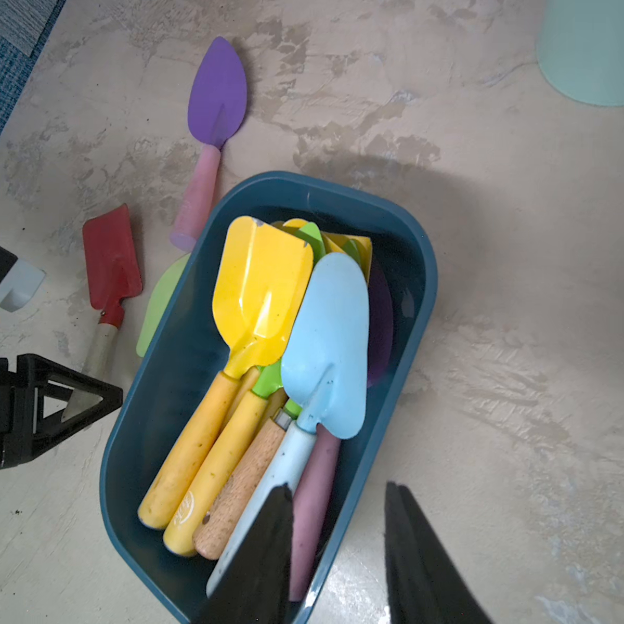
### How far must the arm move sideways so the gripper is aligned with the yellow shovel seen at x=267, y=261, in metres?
0.047 metres to the left

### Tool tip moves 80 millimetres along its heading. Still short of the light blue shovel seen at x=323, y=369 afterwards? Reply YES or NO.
YES

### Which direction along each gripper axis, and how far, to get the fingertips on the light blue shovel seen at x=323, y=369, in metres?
0.009 metres to the left, 0.036 metres down and 0.111 metres forward

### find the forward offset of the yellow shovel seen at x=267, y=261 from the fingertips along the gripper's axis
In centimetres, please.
About 16.1 centimetres

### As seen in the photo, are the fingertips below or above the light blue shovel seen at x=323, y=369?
Below

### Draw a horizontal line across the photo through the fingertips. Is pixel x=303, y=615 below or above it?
Below

